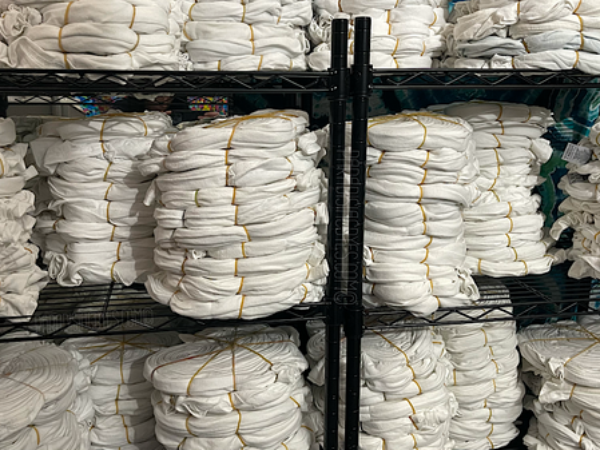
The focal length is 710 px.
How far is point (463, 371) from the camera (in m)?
1.445
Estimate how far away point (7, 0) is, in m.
1.158
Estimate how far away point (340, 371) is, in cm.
132.7
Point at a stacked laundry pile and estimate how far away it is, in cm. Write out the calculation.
Pixel: (239, 216)
Endpoints: (215, 315), (266, 110)
Apparent size = √((266 − 215)² + (315 − 110)²) = 211 px
Physical size ≈ 35.0 cm
Distance from the camera = focal length × physical size / apparent size = 710 × 35.0 / 211 = 117.8 cm
